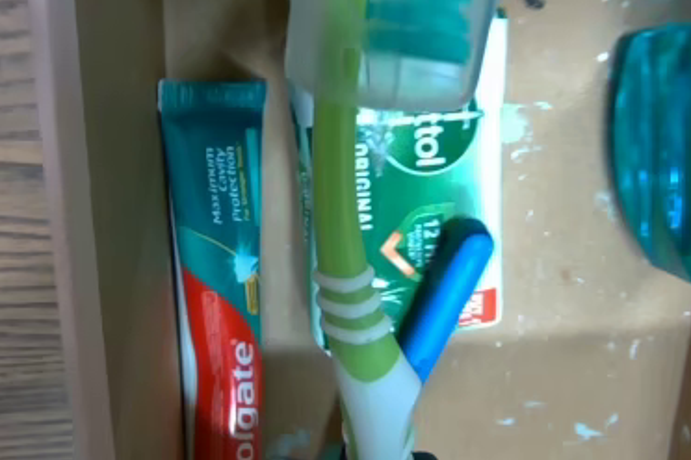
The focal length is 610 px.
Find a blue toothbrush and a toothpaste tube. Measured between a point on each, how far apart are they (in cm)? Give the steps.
Blue toothbrush: at (439, 293), depth ≈ 15.9 cm
Toothpaste tube: at (221, 375), depth ≈ 17.1 cm
Gap in the image plane ≈ 6.5 cm
Depth gap = 17.1 − 15.9 = 1.2 cm
Total distance = √(gap in the image plane² + depth gap²) = √(6.5² + 1.2²) = 6.6 cm
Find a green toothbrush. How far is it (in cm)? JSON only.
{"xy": [342, 247], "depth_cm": 7.9}
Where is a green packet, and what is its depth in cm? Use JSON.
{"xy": [428, 173], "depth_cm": 15.8}
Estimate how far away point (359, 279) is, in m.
0.080
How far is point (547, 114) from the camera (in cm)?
18.9
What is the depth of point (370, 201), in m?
0.157
